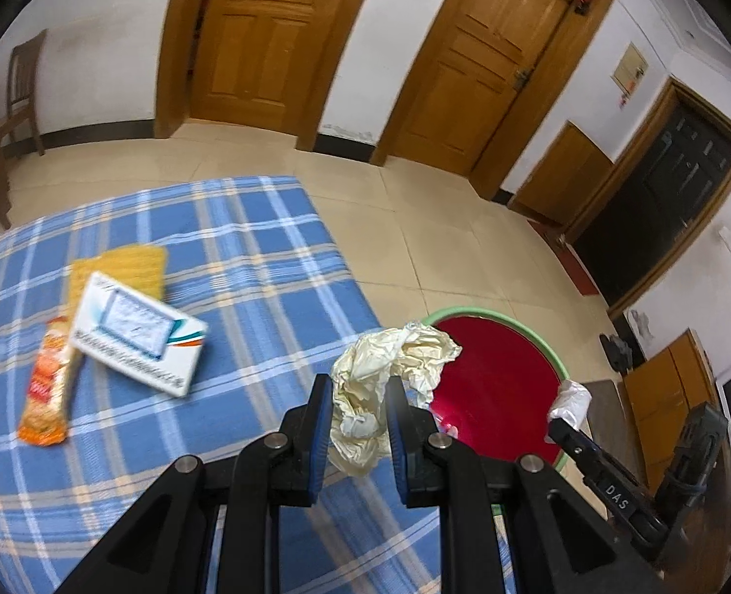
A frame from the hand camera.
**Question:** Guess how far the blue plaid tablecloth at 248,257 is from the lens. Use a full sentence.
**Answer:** Relative to the camera, the blue plaid tablecloth at 248,257 sits at a depth of 10 inches.

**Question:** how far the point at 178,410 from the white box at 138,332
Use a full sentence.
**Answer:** The distance from the point at 178,410 to the white box at 138,332 is 2 inches.

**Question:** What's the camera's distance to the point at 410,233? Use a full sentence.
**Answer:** The camera sees the point at 410,233 at a depth of 55 inches.

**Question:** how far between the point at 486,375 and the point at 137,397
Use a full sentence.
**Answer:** The actual distance between the point at 486,375 and the point at 137,397 is close to 17 inches.

